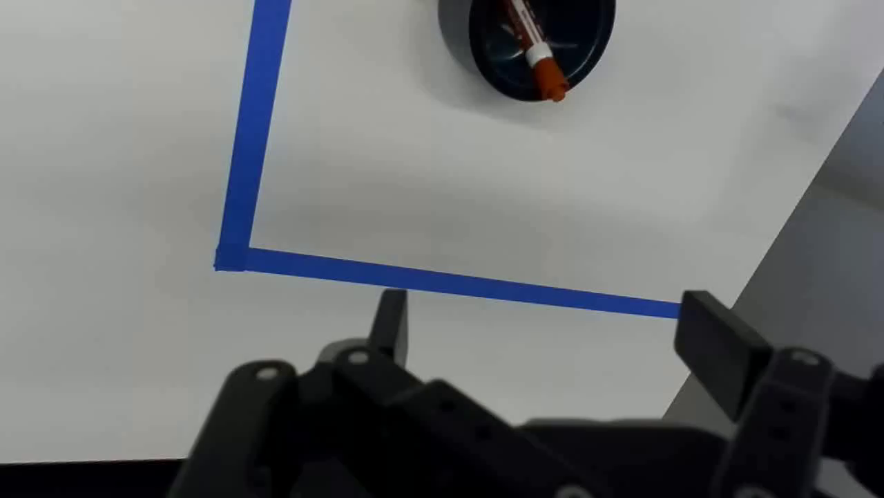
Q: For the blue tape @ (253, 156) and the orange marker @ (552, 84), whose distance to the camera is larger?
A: the blue tape
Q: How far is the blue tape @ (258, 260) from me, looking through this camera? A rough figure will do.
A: roughly 453 millimetres
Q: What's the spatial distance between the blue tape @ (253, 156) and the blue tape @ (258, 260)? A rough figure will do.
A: roughly 96 millimetres
